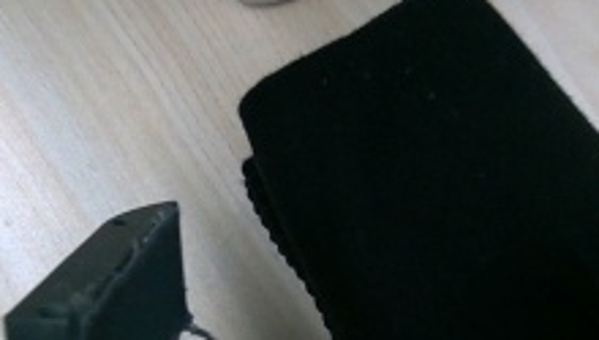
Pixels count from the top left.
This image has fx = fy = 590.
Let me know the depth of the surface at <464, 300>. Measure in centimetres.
Depth: 11.7 centimetres.
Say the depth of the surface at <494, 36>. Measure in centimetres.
I'd estimate 14.4 centimetres.
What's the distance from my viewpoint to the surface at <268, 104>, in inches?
Looks like 5.6 inches.
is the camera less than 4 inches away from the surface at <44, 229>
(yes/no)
no
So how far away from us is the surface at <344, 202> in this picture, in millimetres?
134 millimetres from the camera.
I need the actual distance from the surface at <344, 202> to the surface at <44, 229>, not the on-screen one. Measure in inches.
They're about 2.8 inches apart.
